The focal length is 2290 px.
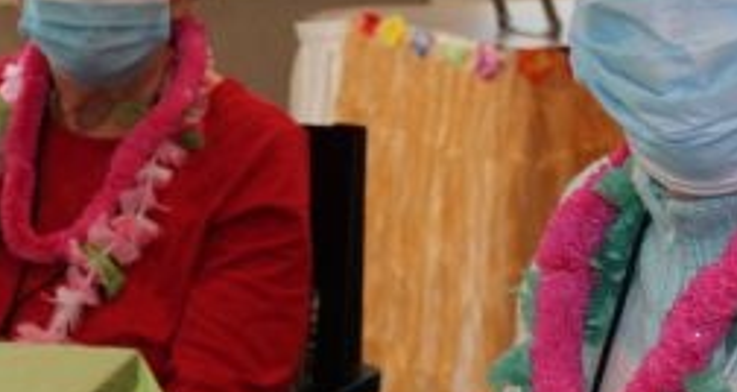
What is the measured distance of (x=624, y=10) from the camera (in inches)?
62.1

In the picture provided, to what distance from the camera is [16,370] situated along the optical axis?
1897 mm

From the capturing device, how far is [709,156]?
1.55 m

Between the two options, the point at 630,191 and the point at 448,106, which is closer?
the point at 630,191

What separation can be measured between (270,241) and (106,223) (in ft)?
0.56

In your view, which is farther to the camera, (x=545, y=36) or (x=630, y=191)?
(x=545, y=36)

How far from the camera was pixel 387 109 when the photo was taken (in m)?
4.21

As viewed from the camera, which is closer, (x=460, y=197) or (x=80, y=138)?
(x=80, y=138)

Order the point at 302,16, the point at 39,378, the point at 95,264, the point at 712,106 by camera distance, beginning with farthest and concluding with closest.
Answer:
the point at 302,16, the point at 95,264, the point at 39,378, the point at 712,106

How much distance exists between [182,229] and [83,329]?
0.14 meters

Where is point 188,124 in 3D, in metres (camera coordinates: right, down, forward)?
(-0.19, -0.07, 2.37)

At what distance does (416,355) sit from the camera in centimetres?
414

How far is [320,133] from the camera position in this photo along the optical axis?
237cm

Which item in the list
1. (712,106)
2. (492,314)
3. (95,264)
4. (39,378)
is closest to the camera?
(712,106)

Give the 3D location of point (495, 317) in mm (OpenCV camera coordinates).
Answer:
(218, 208, 3934)

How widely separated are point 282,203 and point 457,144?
171 cm

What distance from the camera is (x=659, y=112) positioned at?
156cm

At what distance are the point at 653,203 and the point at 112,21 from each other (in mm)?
899

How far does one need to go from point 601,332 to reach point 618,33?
24 cm

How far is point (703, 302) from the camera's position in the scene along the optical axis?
1546 mm

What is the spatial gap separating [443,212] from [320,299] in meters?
1.67

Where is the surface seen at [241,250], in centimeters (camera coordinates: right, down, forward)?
(-13, 5, 230)

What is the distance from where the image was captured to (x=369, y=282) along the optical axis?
424 cm
